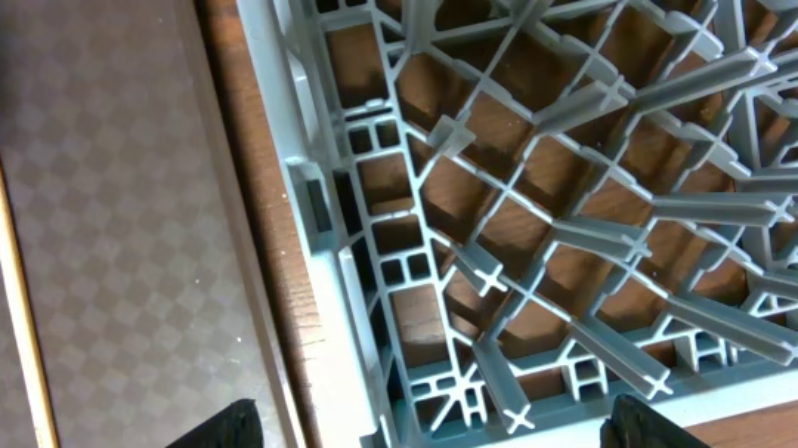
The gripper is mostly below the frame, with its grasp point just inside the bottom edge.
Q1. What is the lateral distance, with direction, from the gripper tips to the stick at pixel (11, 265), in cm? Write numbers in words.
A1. Left: twenty-two centimetres.

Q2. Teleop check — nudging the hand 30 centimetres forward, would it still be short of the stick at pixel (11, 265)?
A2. No.

